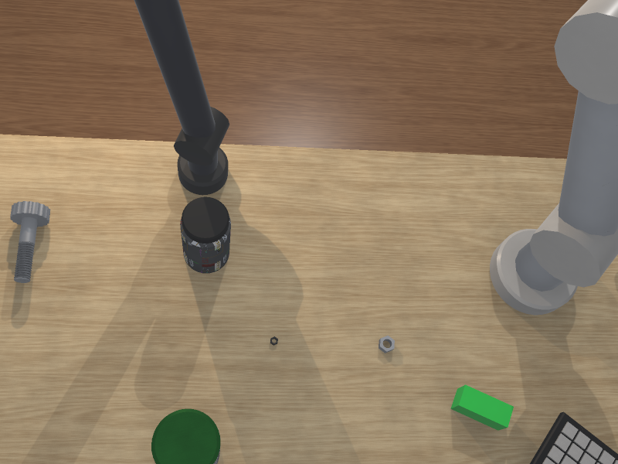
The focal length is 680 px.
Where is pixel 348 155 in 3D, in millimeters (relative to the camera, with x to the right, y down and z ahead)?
(60, -115, 1026)

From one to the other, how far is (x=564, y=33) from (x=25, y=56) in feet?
5.079

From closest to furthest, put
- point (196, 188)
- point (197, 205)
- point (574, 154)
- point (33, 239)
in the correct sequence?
point (574, 154) < point (197, 205) < point (33, 239) < point (196, 188)

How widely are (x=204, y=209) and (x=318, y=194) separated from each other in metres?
0.218

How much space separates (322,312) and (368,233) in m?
0.136

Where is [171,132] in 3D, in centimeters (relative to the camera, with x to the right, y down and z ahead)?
(-35.2, -25.4, 174.8)

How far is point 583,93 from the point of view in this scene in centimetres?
62.9

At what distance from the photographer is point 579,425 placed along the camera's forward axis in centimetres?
89.8

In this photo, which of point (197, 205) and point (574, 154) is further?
point (197, 205)

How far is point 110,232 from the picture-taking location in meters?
0.932

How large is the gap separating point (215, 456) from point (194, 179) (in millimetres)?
377

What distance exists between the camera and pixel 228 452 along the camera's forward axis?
0.844 m

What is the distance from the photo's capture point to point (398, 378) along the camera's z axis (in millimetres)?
906

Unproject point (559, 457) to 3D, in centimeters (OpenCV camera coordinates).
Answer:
(32.1, 28.8, 87.6)

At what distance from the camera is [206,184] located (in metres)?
0.942

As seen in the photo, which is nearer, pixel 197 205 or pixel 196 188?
pixel 197 205

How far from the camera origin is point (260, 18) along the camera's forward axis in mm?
1921

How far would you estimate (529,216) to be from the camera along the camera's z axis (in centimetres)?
102.5

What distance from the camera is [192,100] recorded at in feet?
2.584

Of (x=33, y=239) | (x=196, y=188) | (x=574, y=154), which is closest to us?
(x=574, y=154)

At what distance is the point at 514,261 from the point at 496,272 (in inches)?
1.20

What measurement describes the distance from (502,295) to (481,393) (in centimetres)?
15.0
